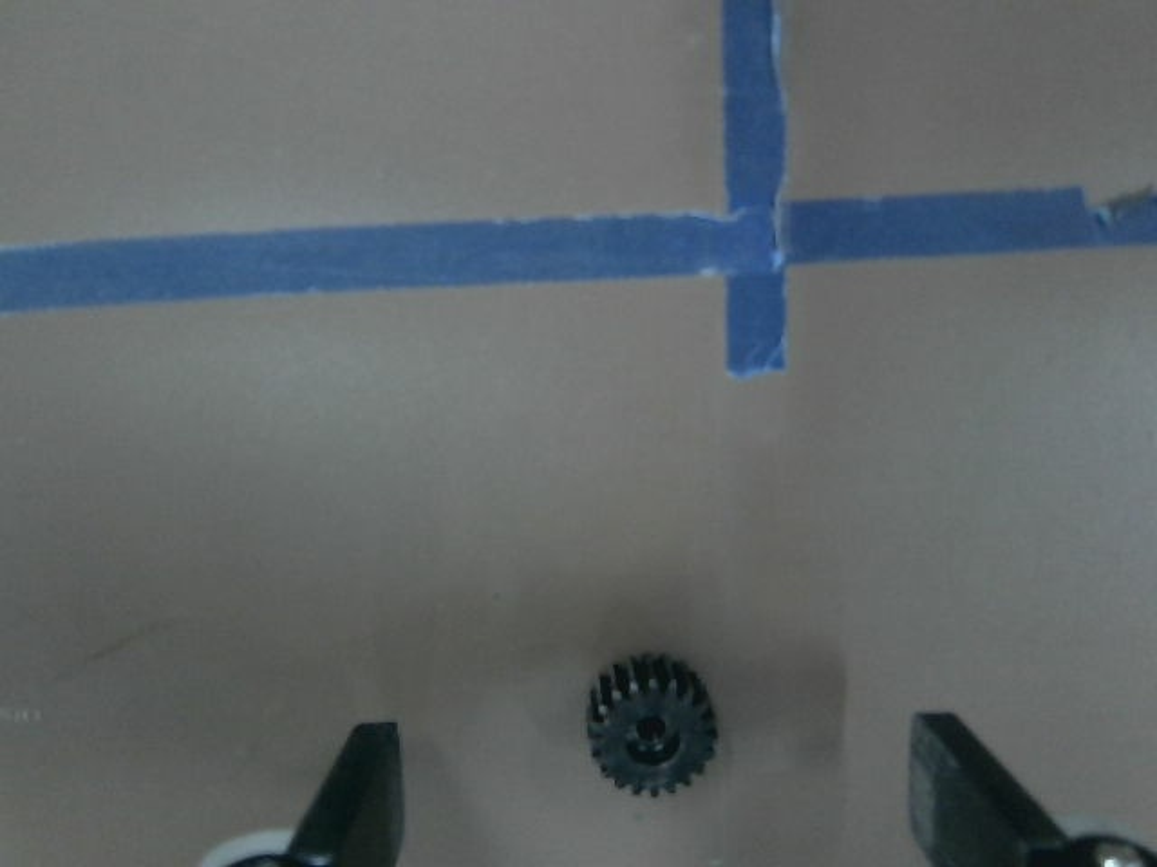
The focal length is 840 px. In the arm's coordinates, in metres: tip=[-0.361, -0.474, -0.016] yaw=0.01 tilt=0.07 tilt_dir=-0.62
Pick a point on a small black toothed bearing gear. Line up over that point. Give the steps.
Small black toothed bearing gear: pixel (653, 732)
Spot straight below the gripper: (648, 737)
Offset right in the picture ~ 0.000 m
Offset up in the picture ~ 0.009 m
Picture right, in the arm's axes = (cos(yaw), sin(yaw)) = (cos(0.01), sin(0.01)) = (1.000, 0.010)
Picture up, in the arm's axes = (-sin(yaw), cos(yaw)) = (-0.010, 1.000)
Move = offset right * picture right + offset up * picture up = 0.000 * (1.000, 0.010) + 0.009 * (-0.010, 1.000) = (0.000, 0.009) m
Goal = tip + move = (-0.361, -0.474) + (0.000, 0.009) = (-0.361, -0.465) m
Length of the move = sqrt(0.000**2 + 0.009**2) = 0.009 m
Lined up before the move (within 0.02 m)? 0.009 < 0.02, so yes
